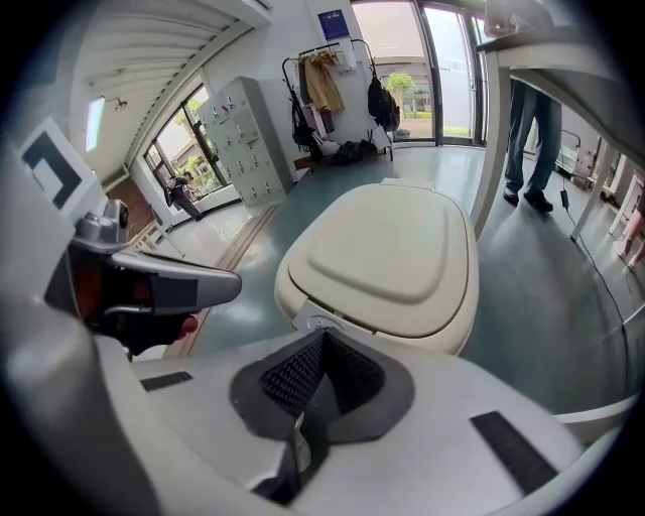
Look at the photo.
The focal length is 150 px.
Tell me how far into the scene the surface at (x=439, y=155) sits, measured from the camera.
[A] 2.6ft [B] 9.9ft [C] 5.1ft
=> [C]
Is it the surface at (x=421, y=174) or the surface at (x=367, y=118) that's closer to the camera?
[A] the surface at (x=421, y=174) [B] the surface at (x=367, y=118)
=> [A]
Estimate the true distance between the surface at (x=439, y=155) and the surface at (x=421, y=174).
[A] 2.9ft [B] 1.4ft
=> [A]
how far apart the surface at (x=280, y=117) and the surface at (x=237, y=179)
[A] 4.0ft [B] 2.2ft
=> [A]
